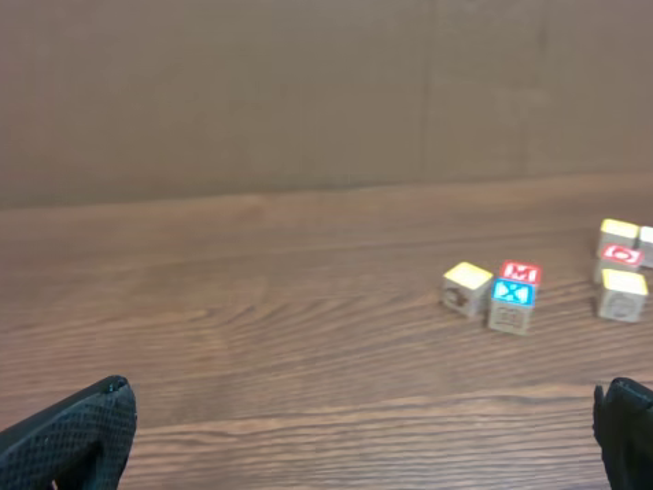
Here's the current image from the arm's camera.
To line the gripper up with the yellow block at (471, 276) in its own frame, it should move 9.3 cm right and 11.8 cm down.
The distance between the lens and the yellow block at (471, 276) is 37.5 cm.
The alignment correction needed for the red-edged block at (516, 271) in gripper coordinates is 13.3 cm right and 11.5 cm down.
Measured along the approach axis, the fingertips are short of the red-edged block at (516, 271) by 25.9 cm.
